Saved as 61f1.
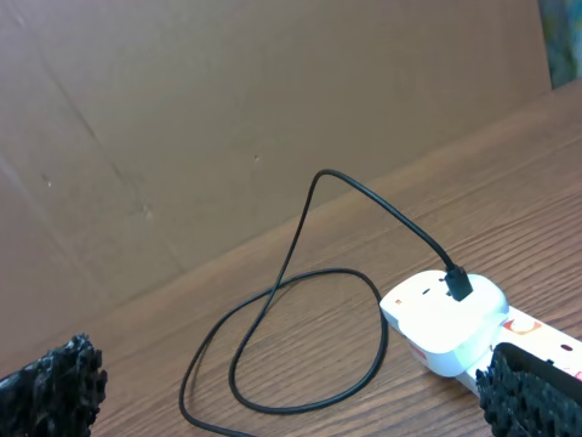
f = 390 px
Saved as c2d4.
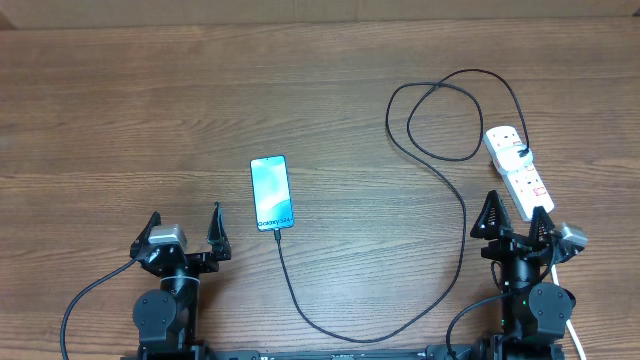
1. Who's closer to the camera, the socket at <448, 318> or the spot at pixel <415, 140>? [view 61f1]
socket at <448, 318>
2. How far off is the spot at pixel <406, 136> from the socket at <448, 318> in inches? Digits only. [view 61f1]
16.6
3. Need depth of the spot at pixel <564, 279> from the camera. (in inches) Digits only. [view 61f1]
12.0
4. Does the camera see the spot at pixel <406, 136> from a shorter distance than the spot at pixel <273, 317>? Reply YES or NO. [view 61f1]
NO
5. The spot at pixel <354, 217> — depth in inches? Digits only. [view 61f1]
21.7
